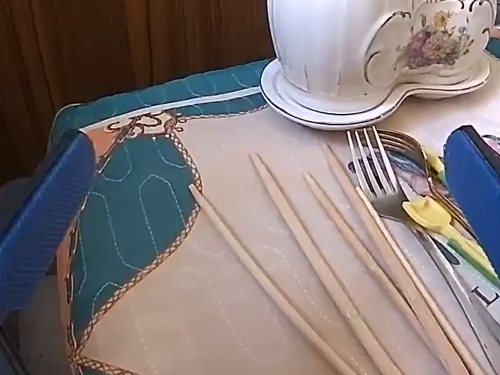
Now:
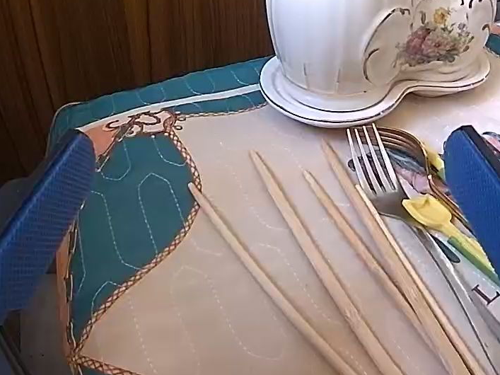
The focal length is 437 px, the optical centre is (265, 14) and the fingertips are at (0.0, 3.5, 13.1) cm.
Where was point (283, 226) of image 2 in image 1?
[284, 228]
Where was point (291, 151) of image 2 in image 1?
[292, 153]
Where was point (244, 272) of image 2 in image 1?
[245, 274]
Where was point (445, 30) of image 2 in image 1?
[446, 33]
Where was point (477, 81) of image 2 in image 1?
[477, 84]
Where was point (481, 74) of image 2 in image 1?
[481, 77]
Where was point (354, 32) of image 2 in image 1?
[355, 35]
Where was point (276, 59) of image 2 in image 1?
[277, 62]
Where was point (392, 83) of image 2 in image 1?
[393, 86]
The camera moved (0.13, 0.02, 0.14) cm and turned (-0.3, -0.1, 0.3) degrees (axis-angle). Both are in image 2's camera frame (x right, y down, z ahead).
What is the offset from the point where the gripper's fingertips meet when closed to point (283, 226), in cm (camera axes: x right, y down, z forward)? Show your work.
Same point in image 1: (284, 228)
Lens distortion: too large to triangulate
Estimated depth ≈ 20.7 cm
Right of the camera ≈ 1.0 cm
Down from the camera ≈ 11.0 cm
From the fingertips = (right, down, depth) − fingertips = (1.0, 11.0, 20.7) − (0.0, 3.5, 13.1) = (1.0, 7.5, 7.6) cm
Would closing now pinch that exact spot? no
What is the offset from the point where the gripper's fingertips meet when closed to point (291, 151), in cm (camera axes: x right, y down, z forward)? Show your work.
Same point in image 1: (292, 153)
Lens distortion: small
With the camera's turn undone = (292, 153) rotated by (0.3, 0.1, -0.3) degrees = (293, 150)
Parallax in x = 293 − 291 = 2 px, too small to triangulate
Estimated depth ≈ 26.2 cm
Right of the camera ≈ 1.6 cm
Down from the camera ≈ 8.5 cm
From the fingertips = (right, down, depth) − fingertips = (1.6, 8.5, 26.2) − (0.0, 3.5, 13.1) = (1.6, 5.0, 13.1) cm
Would closing now pinch that exact spot? no
